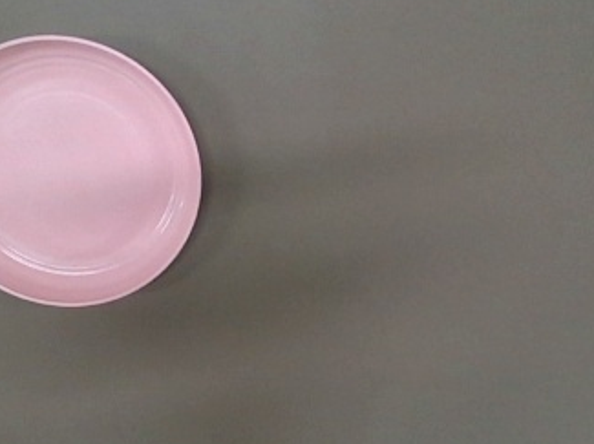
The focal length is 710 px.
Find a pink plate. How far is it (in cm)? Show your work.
Position in the image: (59, 156)
Endpoints: (60, 37), (60, 304)
Span in the image = 304 − 37 = 267 px
Actual span ≈ 19.7 cm
Distance from the camera = focal length × actual span / span in the image = 710 × 19.7 / 267 = 52.4 cm
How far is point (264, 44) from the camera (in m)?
0.51
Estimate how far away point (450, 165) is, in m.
0.54
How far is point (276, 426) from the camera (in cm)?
60.8
